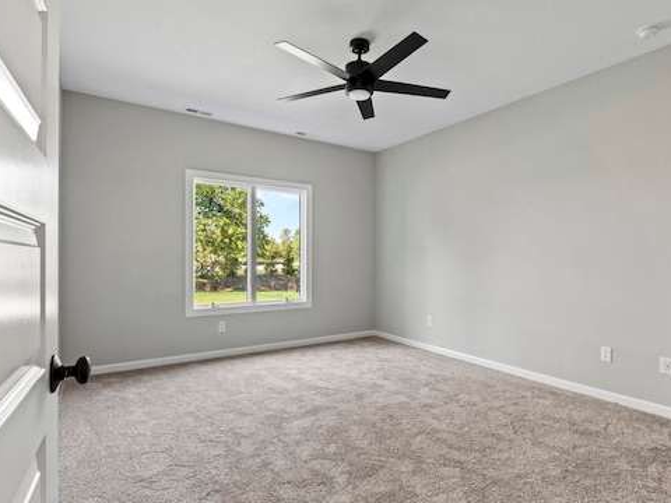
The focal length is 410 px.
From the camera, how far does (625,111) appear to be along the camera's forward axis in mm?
3163

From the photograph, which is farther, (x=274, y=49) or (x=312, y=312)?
(x=312, y=312)

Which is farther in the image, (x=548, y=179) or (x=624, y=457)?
(x=548, y=179)

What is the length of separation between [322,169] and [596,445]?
170 inches

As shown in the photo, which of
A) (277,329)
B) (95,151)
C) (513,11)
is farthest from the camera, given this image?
(277,329)

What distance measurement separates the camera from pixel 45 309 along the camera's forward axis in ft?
2.44

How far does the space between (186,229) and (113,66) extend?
1.75 m

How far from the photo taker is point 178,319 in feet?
15.3

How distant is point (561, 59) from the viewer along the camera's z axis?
10.4 feet

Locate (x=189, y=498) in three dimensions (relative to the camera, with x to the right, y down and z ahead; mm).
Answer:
(-715, 1220, 2092)

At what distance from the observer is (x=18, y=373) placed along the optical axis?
601 mm

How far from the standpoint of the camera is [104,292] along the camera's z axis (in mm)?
4303

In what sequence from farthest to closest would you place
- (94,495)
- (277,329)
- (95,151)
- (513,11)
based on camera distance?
1. (277,329)
2. (95,151)
3. (513,11)
4. (94,495)

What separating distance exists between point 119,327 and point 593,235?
461 cm

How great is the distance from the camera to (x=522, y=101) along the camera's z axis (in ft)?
13.1

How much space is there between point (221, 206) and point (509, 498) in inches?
164

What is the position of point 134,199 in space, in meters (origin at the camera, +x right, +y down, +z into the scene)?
(-2.08, -0.55, 4.45)

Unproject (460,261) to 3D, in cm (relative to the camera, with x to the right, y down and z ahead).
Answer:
(145, 12, 466)

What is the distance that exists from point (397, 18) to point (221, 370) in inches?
140

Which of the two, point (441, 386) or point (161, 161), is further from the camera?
point (161, 161)

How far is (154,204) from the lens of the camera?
455 centimetres

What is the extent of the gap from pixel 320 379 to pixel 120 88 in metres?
3.34

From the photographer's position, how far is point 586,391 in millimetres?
3383
